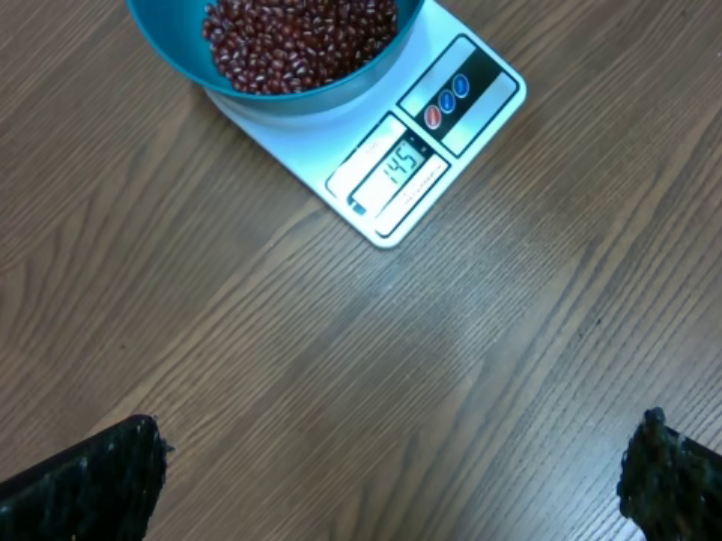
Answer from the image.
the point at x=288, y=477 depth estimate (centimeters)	32.9
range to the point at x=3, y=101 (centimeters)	38.2
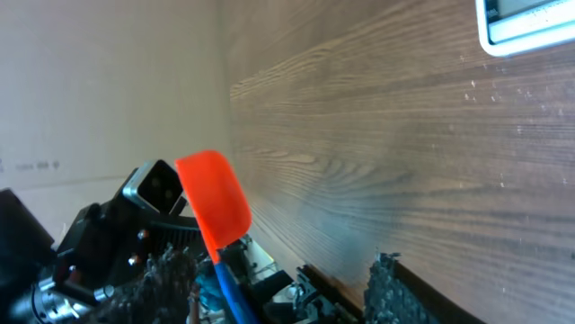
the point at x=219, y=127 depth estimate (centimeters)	83.3
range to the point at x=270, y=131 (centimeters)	59.5
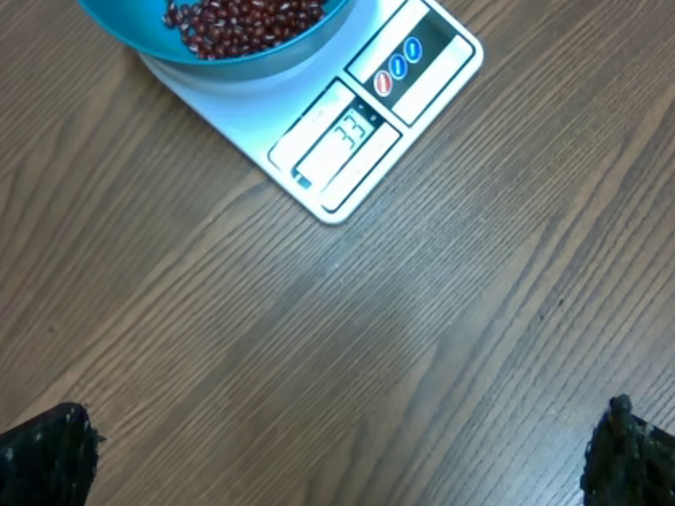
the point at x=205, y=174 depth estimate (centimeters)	34.5
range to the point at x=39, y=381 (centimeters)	33.8
